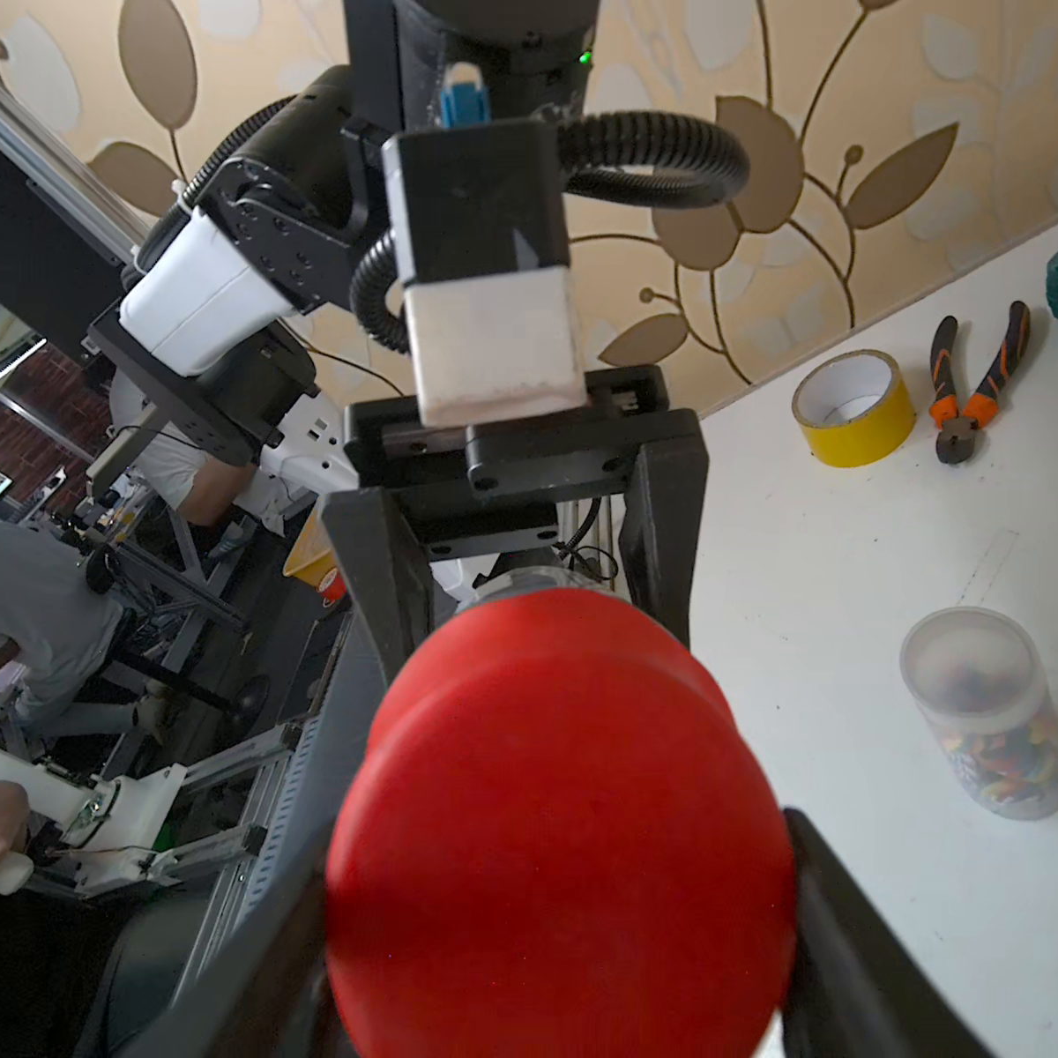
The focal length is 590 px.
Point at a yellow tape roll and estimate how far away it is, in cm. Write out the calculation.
Position in the image: (834, 398)
Edges: (830, 360), (879, 458)
Size in the image = √((879 - 830)² + (458 - 360)²) = 110 px
Actual size ≈ 10.1 cm
Distance from the camera = focal length · actual size / size in the image = 590 · 10.1 / 110 = 54.2 cm
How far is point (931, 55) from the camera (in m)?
0.530
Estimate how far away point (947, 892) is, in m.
0.323
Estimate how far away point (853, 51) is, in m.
0.533
